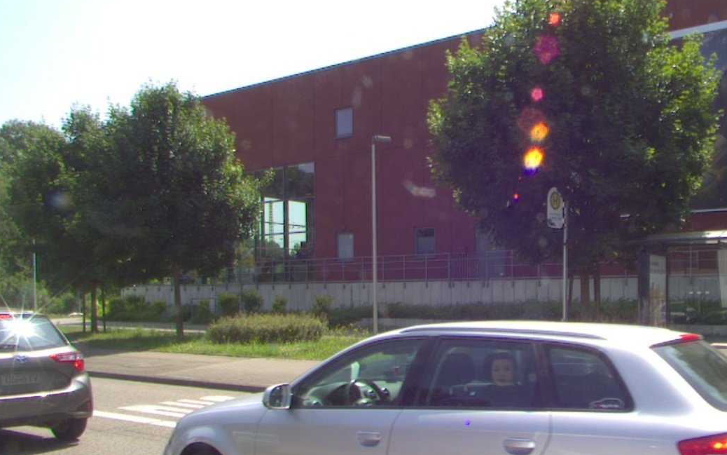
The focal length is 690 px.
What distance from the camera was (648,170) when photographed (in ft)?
39.6

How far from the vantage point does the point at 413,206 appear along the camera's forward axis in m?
31.8

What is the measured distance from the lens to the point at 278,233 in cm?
3782

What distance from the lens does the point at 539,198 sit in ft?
42.3

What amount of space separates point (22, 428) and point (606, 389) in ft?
26.6

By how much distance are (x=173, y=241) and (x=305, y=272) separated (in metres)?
14.6

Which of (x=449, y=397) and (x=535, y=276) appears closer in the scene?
(x=449, y=397)

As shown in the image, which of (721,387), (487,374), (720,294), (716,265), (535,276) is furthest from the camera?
(535,276)

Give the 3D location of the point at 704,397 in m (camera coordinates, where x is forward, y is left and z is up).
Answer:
(2.74, -1.48, -0.70)

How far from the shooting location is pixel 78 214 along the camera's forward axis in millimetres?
26023

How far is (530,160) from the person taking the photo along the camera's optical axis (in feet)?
41.4

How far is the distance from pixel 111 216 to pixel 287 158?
1543 cm

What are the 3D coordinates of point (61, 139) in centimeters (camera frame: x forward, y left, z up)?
(2792, 1072, 296)

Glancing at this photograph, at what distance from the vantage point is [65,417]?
817cm

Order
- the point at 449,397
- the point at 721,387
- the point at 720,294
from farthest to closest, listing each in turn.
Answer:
the point at 720,294, the point at 449,397, the point at 721,387

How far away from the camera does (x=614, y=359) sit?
9.97 ft

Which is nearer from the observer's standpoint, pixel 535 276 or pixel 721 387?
pixel 721 387

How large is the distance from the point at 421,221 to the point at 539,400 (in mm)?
27642

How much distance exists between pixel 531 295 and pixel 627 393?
2317cm

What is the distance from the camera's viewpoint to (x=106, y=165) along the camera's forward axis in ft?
79.3

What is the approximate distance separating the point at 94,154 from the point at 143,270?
3849mm

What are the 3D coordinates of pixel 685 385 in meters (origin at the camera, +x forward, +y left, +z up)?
(2.78, -1.40, -0.66)

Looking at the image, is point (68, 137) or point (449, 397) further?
point (68, 137)
